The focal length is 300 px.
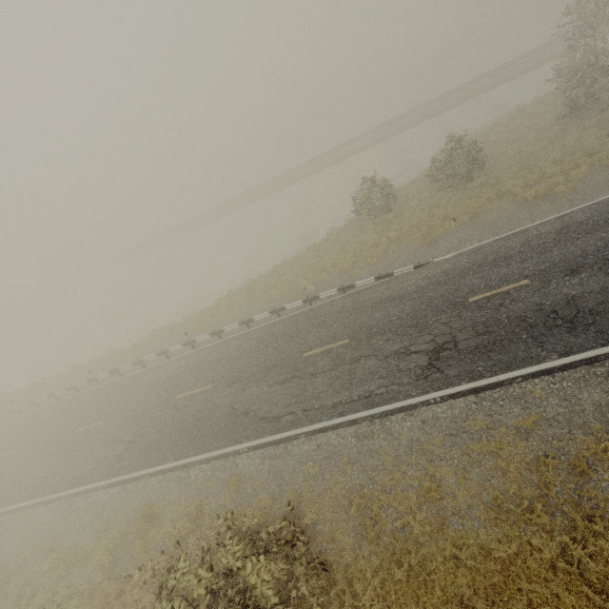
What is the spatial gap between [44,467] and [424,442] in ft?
64.8

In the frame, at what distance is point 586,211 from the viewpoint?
13305 mm

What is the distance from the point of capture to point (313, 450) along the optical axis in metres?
10.8

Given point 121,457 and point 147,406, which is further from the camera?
point 147,406

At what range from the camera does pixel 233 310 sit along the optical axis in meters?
20.8

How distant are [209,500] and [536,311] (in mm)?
13477

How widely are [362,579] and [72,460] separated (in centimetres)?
1590

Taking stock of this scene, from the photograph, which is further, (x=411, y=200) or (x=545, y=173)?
(x=411, y=200)

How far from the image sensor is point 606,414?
26.1ft

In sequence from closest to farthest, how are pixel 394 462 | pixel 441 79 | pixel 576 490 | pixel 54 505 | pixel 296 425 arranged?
pixel 576 490
pixel 394 462
pixel 296 425
pixel 54 505
pixel 441 79

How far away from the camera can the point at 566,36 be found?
33.1 metres

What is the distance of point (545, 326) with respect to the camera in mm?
10180

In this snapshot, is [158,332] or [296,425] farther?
[158,332]

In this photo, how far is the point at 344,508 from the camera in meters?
8.97

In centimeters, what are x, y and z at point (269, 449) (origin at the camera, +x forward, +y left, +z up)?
(1151, 131, -548)

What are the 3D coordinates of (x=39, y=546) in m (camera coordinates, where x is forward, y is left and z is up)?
(12.91, 11.23, -10.26)

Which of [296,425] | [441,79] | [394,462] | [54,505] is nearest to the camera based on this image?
[394,462]

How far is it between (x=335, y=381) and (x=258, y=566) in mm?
6669

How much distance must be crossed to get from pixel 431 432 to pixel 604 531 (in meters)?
3.96

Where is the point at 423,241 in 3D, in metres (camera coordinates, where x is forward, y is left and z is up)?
(17.33, -6.80, 3.60)
